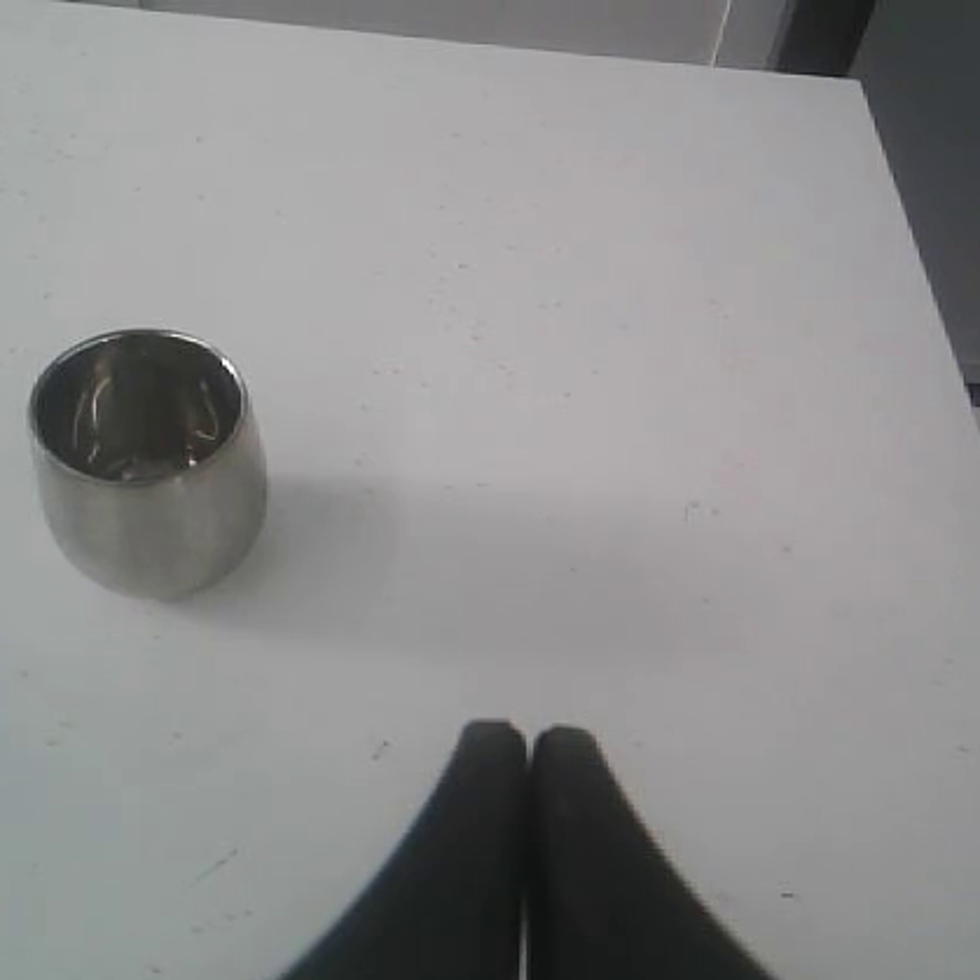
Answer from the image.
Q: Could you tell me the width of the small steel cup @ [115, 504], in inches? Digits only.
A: 2.7
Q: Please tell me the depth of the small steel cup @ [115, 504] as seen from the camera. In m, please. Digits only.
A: 0.361
